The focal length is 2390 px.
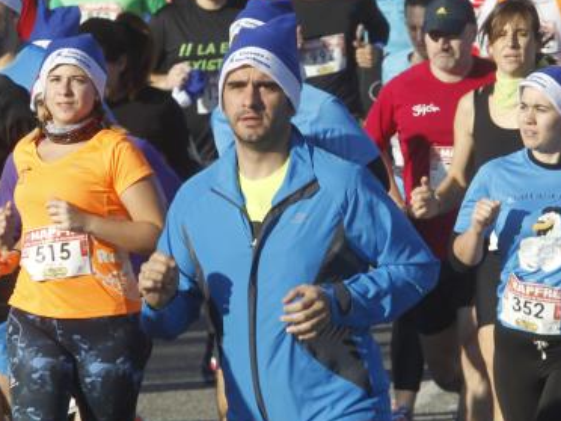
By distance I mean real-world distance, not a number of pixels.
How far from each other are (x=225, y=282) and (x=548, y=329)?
1.64m

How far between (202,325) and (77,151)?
16.8 ft

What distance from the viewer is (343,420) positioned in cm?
572

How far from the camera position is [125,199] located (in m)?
6.84

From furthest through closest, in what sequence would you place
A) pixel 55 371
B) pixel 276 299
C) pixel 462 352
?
1. pixel 462 352
2. pixel 55 371
3. pixel 276 299

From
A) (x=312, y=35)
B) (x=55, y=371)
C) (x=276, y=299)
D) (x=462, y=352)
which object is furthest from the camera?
(x=312, y=35)

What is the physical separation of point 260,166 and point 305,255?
291 millimetres

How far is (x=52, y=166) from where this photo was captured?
6.89 metres

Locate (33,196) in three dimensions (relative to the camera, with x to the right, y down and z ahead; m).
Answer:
(-0.71, -0.04, 6.86)

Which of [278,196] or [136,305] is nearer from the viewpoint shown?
[278,196]

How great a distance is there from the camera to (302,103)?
7.70 meters

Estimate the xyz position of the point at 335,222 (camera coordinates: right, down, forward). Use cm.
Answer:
(13, 3, 582)

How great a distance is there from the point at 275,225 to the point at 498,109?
264cm

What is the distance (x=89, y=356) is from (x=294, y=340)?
4.03ft

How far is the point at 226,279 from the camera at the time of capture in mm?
5882

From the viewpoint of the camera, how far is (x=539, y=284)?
285 inches

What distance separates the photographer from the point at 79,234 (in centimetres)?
682

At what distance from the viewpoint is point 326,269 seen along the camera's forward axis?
19.1ft

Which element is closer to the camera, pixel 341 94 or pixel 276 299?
pixel 276 299

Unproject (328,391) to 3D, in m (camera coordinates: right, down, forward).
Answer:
(0.11, 0.44, 5.75)

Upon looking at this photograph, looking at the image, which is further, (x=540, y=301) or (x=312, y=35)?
(x=312, y=35)

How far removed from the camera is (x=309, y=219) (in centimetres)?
581

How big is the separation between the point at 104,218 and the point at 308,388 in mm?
1240
